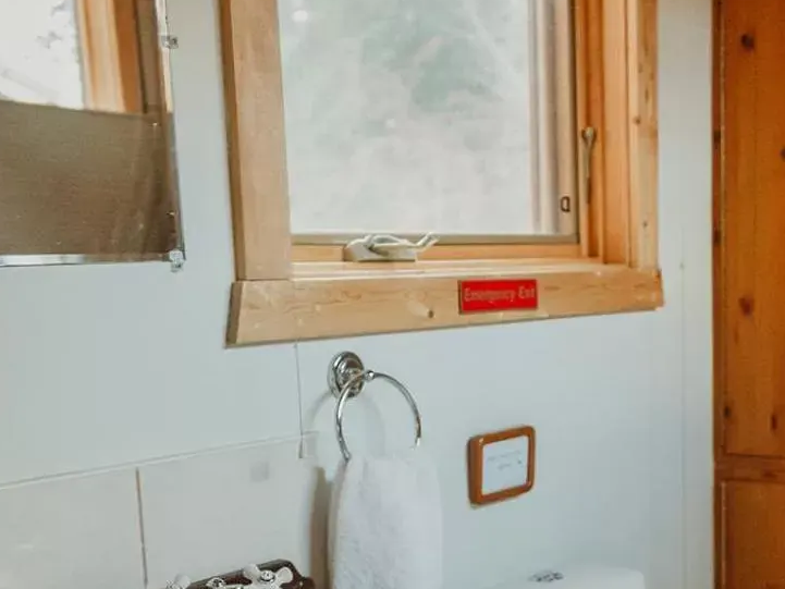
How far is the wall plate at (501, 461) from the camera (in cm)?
193.8
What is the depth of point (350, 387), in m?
1.69
